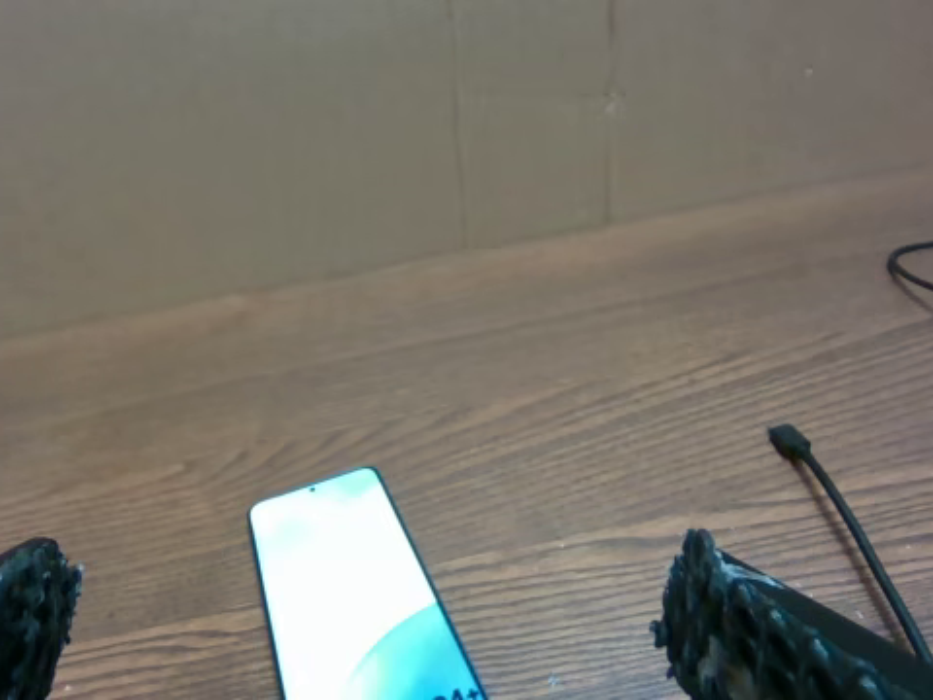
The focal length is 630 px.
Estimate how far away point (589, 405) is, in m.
0.392
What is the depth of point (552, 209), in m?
0.626
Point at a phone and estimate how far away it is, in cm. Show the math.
Position in the image: (362, 630)
Opposite edges: (271, 633), (428, 580)
Apparent size = sqrt((428 - 271)**2 + (633 - 580)**2) = 166 px
Actual size ~ 7.3 cm
Distance = focal length * actual size / apparent size = 630 * 7.3 / 166 = 27.7 cm
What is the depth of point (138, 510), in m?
0.374
